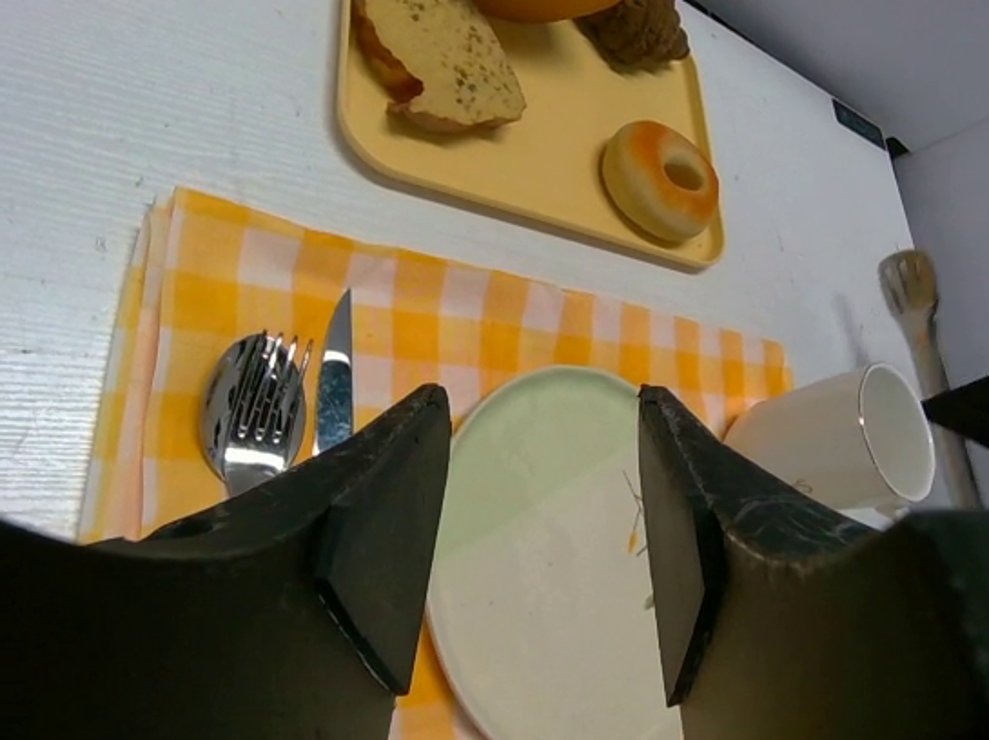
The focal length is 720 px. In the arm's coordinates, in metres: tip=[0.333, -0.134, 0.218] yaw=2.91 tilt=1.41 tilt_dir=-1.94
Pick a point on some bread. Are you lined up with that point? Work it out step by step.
Bread: at (438, 58)
Spot straight below the gripper: (245, 535)
Gap right in the image: about 0.043 m
Gap up in the image: about 0.264 m
Image right, in the arm's axes = (cos(yaw), sin(yaw)) = (cos(2.91), sin(2.91)) = (-0.973, 0.230)
Image up, in the arm's axes = (-sin(yaw), cos(yaw)) = (-0.230, -0.973)
Move = gap right * image right + gap up * image up = 0.043 * (-0.973, 0.230) + 0.264 * (-0.230, -0.973) = (-0.103, -0.247) m
New position = tip + move = (0.333, -0.134) + (-0.103, -0.247) = (0.230, -0.381) m
Length of the move = sqrt((-0.103)^2 + (-0.247)^2) = 0.268 m
Lined up (within 0.02 m)? 0.268 >= 0.02, so no
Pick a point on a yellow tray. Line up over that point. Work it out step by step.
Yellow tray: at (530, 169)
Spot straight below the gripper: (245, 535)
Gap right in the image: about 0.126 m
Gap up in the image: about 0.244 m
Image right, in the arm's axes = (cos(yaw), sin(yaw)) = (cos(2.91), sin(2.91)) = (-0.973, 0.230)
Image up, in the arm's axes = (-sin(yaw), cos(yaw)) = (-0.230, -0.973)
Move = gap right * image right + gap up * image up = 0.126 * (-0.973, 0.230) + 0.244 * (-0.230, -0.973) = (-0.179, -0.208) m
New position = tip + move = (0.333, -0.134) + (-0.179, -0.208) = (0.154, -0.342) m
Length of the move = sqrt((-0.179)^2 + (-0.208)^2) = 0.274 m
Lined up before moving (within 0.02 m)? 0.274 >= 0.02, so no
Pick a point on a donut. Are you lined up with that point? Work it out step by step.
Donut: at (659, 178)
Spot straight below the gripper: (245, 535)
Gap right in the image: about 0.206 m
Gap up in the image: about 0.252 m
Image right, in the arm's axes = (cos(yaw), sin(yaw)) = (cos(2.91), sin(2.91)) = (-0.973, 0.230)
Image up, in the arm's axes = (-sin(yaw), cos(yaw)) = (-0.230, -0.973)
Move = gap right * image right + gap up * image up = 0.206 * (-0.973, 0.230) + 0.252 * (-0.230, -0.973) = (-0.258, -0.198) m
New position = tip + move = (0.333, -0.134) + (-0.258, -0.198) = (0.075, -0.332) m
Length of the move = sqrt((-0.258)^2 + (-0.198)^2) = 0.325 m
Lined up (within 0.02 m)? 0.325 >= 0.02, so no
